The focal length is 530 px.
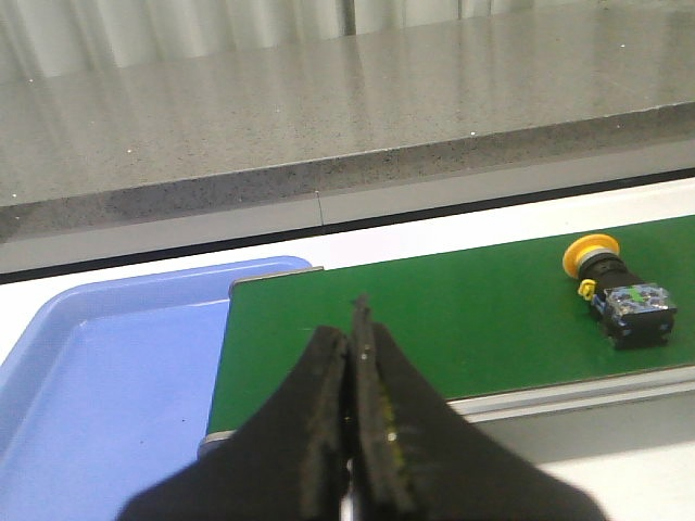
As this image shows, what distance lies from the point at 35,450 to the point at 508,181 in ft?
1.712

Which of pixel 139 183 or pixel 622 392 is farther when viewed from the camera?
pixel 139 183

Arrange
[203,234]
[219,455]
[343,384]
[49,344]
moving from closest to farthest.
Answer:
[219,455]
[343,384]
[49,344]
[203,234]

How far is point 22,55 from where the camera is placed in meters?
1.061

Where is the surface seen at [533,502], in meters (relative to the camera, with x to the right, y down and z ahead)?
(0.021, 0.030, 0.060)

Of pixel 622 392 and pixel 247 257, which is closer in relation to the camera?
pixel 622 392

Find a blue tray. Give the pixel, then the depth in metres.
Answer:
(97, 370), 0.468 metres

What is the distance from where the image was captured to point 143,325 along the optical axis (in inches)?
20.31

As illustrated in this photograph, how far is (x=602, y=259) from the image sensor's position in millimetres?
360

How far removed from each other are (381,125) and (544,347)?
379 mm

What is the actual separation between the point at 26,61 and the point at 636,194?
111.7cm

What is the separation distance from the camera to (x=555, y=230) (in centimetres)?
57.1

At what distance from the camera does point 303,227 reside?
2.056 ft

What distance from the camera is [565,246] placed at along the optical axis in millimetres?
427

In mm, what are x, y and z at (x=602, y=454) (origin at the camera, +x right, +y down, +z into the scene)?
(165, 142, 350)

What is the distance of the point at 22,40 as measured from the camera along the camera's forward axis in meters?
1.045

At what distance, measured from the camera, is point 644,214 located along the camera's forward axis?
22.67 inches

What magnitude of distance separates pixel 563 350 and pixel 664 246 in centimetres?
14.7
